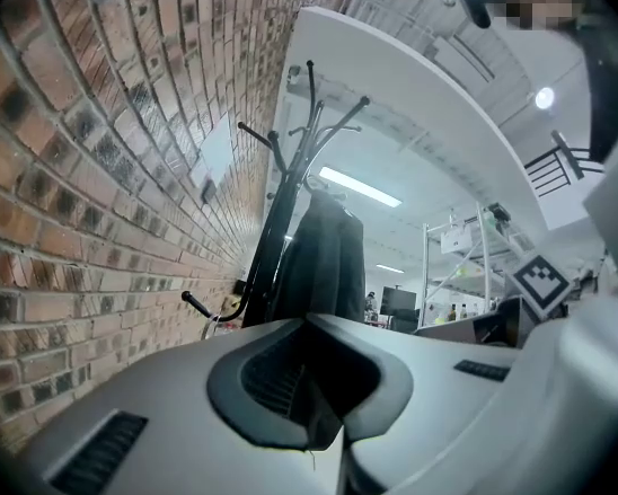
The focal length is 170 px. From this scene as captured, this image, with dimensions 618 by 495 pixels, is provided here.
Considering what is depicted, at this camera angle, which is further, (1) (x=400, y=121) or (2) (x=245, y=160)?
(1) (x=400, y=121)

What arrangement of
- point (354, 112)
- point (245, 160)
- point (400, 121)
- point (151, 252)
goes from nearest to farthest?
1. point (354, 112)
2. point (151, 252)
3. point (245, 160)
4. point (400, 121)

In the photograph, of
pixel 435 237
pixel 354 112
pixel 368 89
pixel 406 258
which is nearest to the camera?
pixel 354 112

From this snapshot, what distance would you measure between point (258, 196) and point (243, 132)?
1221 mm

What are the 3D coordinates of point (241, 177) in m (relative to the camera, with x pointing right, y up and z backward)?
(-0.452, 0.471, -1.042)

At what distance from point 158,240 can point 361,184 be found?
191.3 cm

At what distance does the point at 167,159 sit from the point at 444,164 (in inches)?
95.40

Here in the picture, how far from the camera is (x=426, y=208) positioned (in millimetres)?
2376

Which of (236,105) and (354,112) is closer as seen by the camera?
(354,112)

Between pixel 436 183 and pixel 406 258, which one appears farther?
pixel 406 258

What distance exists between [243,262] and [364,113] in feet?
7.740

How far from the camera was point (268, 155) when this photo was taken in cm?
160.7

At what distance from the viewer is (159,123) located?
0.817 ft

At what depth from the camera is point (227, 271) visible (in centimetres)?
156.3

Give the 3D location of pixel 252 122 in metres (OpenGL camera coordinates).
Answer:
(-0.318, 0.708, -0.791)

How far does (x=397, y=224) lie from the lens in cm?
310.5

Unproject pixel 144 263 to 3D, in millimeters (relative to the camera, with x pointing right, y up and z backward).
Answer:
(-477, -54, -377)

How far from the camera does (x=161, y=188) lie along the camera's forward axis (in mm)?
360

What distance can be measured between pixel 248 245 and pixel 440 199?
2888mm

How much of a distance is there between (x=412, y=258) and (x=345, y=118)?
14.852ft

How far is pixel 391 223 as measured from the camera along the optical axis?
313.6 centimetres

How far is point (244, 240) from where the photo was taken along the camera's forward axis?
1948 millimetres

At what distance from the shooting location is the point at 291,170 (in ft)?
1.217
